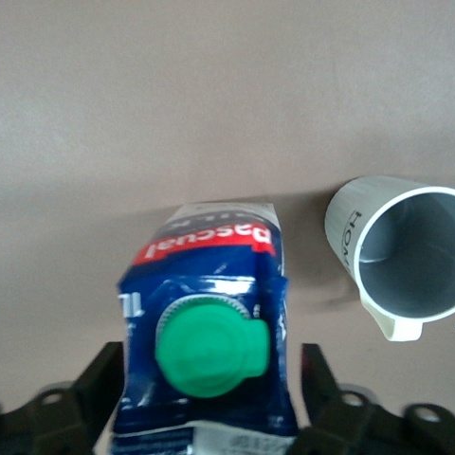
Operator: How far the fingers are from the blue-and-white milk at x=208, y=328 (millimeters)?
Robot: 60 millimeters
